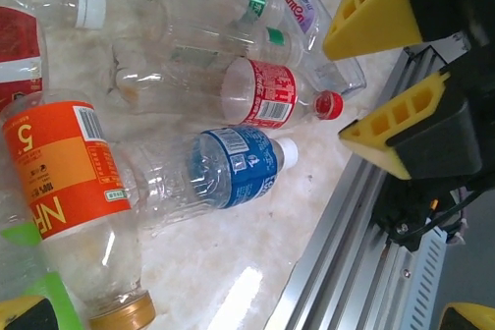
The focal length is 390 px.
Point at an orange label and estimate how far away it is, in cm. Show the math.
Position in the image: (59, 149)
Edges: (43, 105), (85, 221)
Span in pixels = sqrt((85 - 43)**2 + (221 - 105)**2) = 123 px
Actual span ~ 7.4 cm
Depth = focal length * actual span / span in pixels = 390 * 7.4 / 123 = 23.5 cm
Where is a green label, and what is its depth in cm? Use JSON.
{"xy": [48, 287], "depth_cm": 20.5}
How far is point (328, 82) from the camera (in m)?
0.440
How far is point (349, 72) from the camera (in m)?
0.433
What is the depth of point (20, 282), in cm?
19.7
